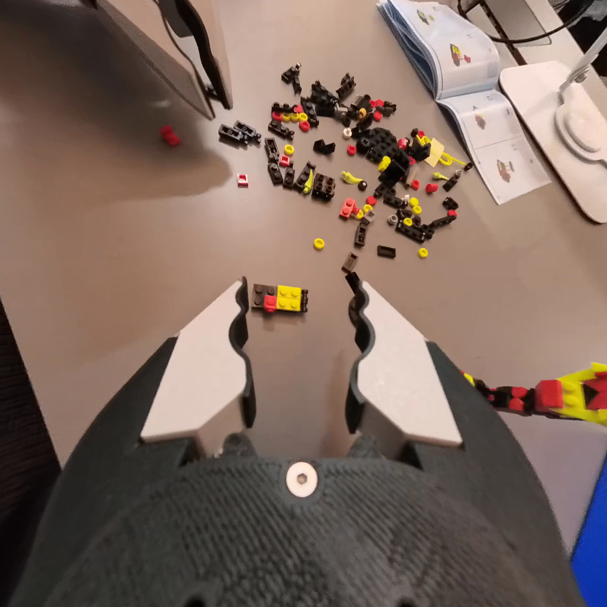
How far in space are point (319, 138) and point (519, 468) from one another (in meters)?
0.249

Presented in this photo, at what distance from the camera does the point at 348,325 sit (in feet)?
0.625

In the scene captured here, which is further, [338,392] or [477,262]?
[477,262]

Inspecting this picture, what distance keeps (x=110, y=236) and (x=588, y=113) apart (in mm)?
578

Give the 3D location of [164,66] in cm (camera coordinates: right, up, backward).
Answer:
(-7.8, 13.4, -14.4)

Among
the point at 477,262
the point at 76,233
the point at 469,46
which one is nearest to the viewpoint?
the point at 76,233

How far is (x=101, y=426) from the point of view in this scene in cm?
6.3

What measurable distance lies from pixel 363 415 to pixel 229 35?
1.047ft

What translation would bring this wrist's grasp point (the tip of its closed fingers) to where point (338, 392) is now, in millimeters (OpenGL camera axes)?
(24, -76, -24)

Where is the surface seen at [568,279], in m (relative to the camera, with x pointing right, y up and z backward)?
(0.277, 0.025, -0.266)

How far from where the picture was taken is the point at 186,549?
4.1 centimetres

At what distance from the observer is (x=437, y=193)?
24.6 centimetres

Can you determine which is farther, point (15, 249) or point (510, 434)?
point (15, 249)

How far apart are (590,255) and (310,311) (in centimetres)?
33.5

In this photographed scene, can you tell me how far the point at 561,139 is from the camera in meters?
0.318

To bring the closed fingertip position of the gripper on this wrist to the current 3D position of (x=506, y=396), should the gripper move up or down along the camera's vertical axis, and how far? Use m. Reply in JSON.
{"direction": "down", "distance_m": 0.080}

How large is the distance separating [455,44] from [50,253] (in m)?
0.422

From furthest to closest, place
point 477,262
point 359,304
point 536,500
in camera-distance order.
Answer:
point 477,262
point 359,304
point 536,500

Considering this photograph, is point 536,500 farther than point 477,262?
No

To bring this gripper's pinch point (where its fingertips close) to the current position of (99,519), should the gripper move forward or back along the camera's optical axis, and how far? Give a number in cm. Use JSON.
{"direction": "back", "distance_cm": 10.5}

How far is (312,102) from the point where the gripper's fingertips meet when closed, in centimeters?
18.7

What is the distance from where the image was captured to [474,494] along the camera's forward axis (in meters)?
0.051

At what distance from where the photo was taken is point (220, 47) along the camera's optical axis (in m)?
0.152

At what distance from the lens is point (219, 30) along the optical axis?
0.494 feet

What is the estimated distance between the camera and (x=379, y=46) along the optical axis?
27.5 centimetres

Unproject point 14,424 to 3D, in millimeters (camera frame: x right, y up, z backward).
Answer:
(-148, -62, -130)

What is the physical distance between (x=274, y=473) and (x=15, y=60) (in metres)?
0.297
